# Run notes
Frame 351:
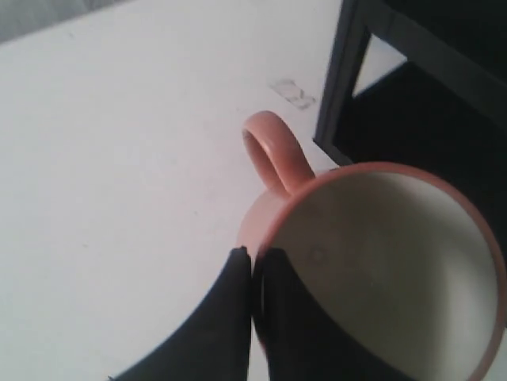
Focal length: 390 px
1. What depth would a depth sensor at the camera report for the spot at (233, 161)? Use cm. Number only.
38.6
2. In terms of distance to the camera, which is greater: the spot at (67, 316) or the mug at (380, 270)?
spot at (67, 316)
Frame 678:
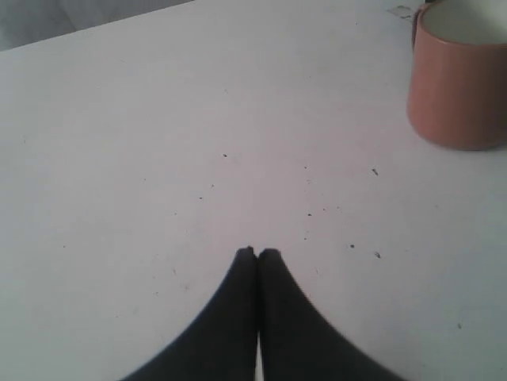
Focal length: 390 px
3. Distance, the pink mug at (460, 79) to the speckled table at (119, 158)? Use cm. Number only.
29.9
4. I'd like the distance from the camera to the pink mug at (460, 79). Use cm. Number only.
25.5
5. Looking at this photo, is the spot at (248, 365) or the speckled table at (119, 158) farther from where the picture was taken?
speckled table at (119, 158)
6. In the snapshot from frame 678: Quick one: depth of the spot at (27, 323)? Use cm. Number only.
26.8
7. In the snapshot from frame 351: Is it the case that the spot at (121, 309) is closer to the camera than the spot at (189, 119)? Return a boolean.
True
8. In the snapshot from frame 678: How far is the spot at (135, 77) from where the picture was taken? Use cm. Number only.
51.2
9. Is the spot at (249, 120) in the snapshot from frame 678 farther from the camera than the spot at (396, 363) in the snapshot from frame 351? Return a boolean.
True
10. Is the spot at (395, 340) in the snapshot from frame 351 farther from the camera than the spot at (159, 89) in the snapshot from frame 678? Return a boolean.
False
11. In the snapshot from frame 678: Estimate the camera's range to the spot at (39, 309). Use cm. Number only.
27.4
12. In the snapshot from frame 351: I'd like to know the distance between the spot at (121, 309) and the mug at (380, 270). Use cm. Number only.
23.9
